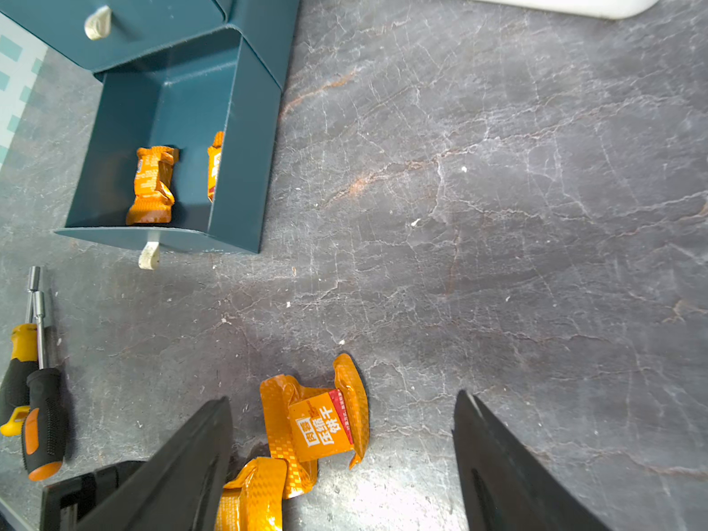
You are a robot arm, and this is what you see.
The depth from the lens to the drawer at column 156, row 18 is 0.233 meters.
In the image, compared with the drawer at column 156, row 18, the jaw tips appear lower.
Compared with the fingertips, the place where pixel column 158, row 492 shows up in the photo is lower.
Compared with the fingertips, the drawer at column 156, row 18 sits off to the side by 0.142 meters left.
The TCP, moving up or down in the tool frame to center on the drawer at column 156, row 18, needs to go 0.135 meters up.
